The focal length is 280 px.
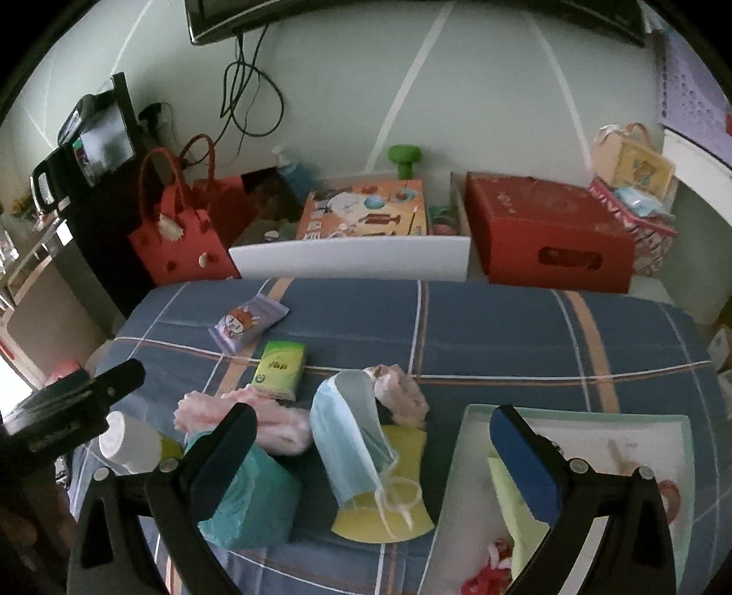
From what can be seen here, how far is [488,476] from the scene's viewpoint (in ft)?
0.65

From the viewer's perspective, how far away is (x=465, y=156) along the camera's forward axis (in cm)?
53.6

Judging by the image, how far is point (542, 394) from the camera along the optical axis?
0.24 meters

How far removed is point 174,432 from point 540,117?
2.830 feet

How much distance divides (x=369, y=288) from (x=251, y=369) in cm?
18.7

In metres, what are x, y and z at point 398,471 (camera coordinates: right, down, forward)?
(0.021, 0.110, 0.189)

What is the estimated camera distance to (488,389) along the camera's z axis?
0.26m

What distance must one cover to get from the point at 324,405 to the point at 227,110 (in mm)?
630

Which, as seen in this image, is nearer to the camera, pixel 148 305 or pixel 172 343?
pixel 172 343

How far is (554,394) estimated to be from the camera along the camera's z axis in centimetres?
23.9

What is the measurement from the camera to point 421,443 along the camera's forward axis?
0.678 feet

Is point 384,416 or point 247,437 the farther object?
point 384,416

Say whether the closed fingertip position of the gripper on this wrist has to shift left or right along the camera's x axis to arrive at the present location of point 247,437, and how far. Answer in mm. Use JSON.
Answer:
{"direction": "left", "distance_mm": 46}

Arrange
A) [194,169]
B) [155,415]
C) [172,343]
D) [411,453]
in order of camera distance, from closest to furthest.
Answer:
[411,453] < [155,415] < [172,343] < [194,169]

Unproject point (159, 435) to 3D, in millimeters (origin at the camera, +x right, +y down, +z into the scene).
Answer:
(-209, 112, 206)

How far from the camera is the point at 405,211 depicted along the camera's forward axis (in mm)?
456

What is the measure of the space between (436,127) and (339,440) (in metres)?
0.62

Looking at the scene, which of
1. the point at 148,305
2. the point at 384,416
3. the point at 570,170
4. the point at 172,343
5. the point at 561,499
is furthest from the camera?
the point at 570,170

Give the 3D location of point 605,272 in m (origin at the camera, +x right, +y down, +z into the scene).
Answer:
(0.441, -0.096, 0.386)

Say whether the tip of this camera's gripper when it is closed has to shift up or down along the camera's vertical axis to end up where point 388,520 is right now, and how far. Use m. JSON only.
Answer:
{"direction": "down", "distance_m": 0.101}

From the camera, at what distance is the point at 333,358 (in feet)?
1.01

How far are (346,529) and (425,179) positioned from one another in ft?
2.15

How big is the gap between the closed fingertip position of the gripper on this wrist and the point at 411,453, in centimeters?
10.0

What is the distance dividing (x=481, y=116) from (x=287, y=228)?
1.586 ft

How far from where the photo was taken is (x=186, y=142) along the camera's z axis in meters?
0.53

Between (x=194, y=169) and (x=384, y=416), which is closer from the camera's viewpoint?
(x=384, y=416)

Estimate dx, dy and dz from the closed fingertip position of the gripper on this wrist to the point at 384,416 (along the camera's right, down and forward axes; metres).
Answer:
(0.010, 0.042, 0.099)
